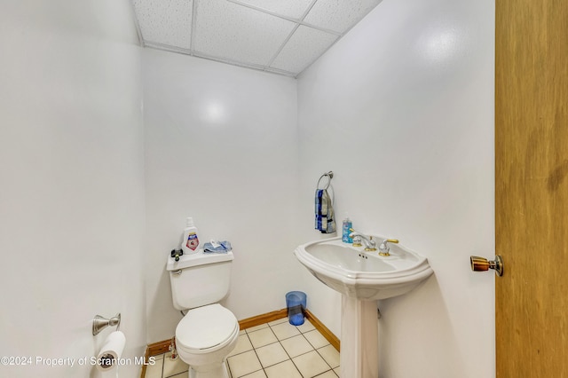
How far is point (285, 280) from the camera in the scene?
7.24 feet

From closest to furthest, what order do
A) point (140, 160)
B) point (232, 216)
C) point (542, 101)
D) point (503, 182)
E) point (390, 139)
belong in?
point (542, 101)
point (503, 182)
point (390, 139)
point (140, 160)
point (232, 216)

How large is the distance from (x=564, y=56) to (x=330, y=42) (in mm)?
1556

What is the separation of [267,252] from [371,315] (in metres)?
1.10

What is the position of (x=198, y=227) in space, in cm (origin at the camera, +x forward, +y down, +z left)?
(187, 32, 70)

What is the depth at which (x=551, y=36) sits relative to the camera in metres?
0.45

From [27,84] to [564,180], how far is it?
1029mm

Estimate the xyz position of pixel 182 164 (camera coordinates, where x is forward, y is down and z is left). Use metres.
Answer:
(1.82, -0.20, 0.81)

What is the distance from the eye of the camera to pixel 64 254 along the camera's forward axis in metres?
0.55

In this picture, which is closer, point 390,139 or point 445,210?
point 445,210

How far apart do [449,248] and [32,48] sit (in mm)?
1460

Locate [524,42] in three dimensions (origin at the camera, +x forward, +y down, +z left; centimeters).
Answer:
(53, -34, -56)

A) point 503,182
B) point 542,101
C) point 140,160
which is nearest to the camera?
point 542,101

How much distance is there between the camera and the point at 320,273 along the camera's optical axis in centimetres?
109

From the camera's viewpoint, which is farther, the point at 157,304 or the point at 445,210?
the point at 157,304

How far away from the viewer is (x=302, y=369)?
1.57 meters

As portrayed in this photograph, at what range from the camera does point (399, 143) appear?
49.0 inches

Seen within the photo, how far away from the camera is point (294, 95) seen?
87.7 inches

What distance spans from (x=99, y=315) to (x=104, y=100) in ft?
2.48

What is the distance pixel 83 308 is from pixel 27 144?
1.55ft

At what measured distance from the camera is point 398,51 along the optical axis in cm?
124

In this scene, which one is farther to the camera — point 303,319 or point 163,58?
point 303,319

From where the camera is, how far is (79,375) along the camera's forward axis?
59cm
